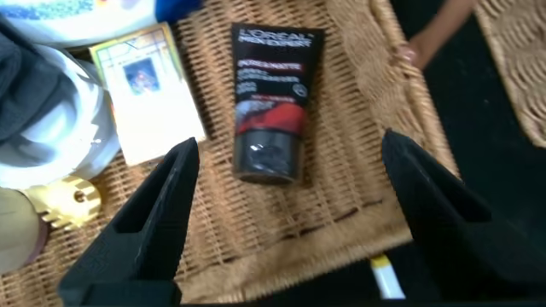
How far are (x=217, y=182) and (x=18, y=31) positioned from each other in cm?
17.3

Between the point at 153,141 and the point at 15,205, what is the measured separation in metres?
0.107

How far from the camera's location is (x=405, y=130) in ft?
0.591

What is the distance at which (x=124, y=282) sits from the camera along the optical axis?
0.200 ft

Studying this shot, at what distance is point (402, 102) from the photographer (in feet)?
0.572

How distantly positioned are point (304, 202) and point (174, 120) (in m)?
0.118

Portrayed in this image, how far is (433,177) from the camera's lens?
0.093 metres

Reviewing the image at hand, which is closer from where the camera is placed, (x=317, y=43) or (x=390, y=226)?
(x=390, y=226)

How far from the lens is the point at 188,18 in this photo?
0.230m

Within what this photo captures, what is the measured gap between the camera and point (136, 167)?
0.730 ft

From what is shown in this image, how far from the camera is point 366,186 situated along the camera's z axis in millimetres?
218

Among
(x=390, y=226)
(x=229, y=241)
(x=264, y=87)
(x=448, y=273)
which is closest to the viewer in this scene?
(x=448, y=273)

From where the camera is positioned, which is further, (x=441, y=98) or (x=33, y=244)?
(x=441, y=98)

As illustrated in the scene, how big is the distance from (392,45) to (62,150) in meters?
0.239

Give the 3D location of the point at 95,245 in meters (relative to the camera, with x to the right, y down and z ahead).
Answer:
(-0.045, 0.024, 0.071)

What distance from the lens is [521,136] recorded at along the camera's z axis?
8.84 inches

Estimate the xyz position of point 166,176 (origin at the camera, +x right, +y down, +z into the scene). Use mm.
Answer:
(-35, 8, 96)

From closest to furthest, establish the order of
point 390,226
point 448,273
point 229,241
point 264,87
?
point 448,273
point 390,226
point 264,87
point 229,241

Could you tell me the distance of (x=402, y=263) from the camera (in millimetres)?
218

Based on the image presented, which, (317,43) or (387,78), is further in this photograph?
(317,43)

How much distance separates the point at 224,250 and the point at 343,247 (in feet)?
0.319

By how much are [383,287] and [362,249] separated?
0.261ft

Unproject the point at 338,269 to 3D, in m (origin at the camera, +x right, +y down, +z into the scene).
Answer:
(0.056, 0.094, 0.219)
